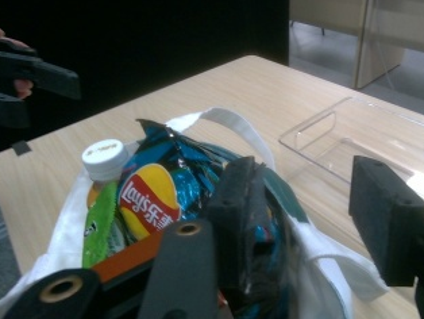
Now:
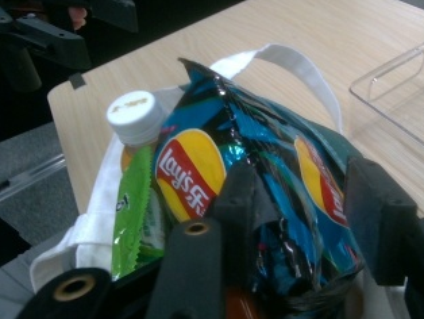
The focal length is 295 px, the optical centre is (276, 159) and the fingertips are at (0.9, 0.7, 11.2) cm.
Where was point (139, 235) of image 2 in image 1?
[106, 254]
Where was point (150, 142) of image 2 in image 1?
[115, 179]
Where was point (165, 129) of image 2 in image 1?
[127, 168]
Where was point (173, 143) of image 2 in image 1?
[134, 177]
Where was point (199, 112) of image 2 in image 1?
[154, 152]
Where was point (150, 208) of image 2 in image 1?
[114, 232]
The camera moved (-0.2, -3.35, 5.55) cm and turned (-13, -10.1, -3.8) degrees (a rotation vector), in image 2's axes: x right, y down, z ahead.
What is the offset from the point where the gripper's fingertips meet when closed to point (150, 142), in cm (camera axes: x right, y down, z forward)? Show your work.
Same point in image 1: (115, 179)
Lens distortion: small
With the camera's turn undone = (115, 179) rotated by (13, 10.1, 3.8) degrees = (177, 104)
Shift in y = 104 − 142 = -38 px
Pixels from centre = 104 − 159 = -55 px
Depth = (focal length × move down − pixels from centre × move ahead) / shift = (295 × (-3.35) − (-55) × 5.55) / (-38) = (-988.25 − (-305.25)) / (-38) = -683 / (-38) = 18.0 cm
Right of the camera = (x − centre x) × depth / focal length = (150 − 276) × 18.0 / 295 = -7.7 cm
Down from the camera = (y − centre y) × depth / focal length = (142 − 159) × 18.0 / 295 = -1.0 cm
From the fingertips = (right, down, depth) − fingertips = (-7.7, -1.0, 18.0) − (0.9, 0.7, 11.2) = (-8.6, -1.7, 6.8) cm
If I closed now, would that point be between the fingertips? no
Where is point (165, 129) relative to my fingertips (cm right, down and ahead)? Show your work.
Same point in image 1: (127, 168)
Lens distortion: small
With the camera's turn undone = (127, 168) rotated by (13, 10.1, 3.8) degrees = (187, 94)
Shift in y = 94 − 129 = -35 px
Pixels from centre = 94 − 159 = -65 px
Depth = (focal length × move down − pixels from centre × move ahead) / shift = (295 × (-3.35) − (-65) × 5.55) / (-35) = (-988.25 − (-360.75)) / (-35) = -627.5 / (-35) = 17.9 cm
Right of the camera = (x − centre x) × depth / focal length = (165 − 276) × 17.9 / 295 = -6.7 cm
Down from the camera = (y − centre y) × depth / focal length = (129 − 159) × 17.9 / 295 = -1.8 cm
From the fingertips = (right, down, depth) − fingertips = (-6.7, -1.8, 17.9) − (0.9, 0.7, 11.2) = (-7.6, -2.5, 6.7) cm
If I closed now, would that point be between the fingertips? no
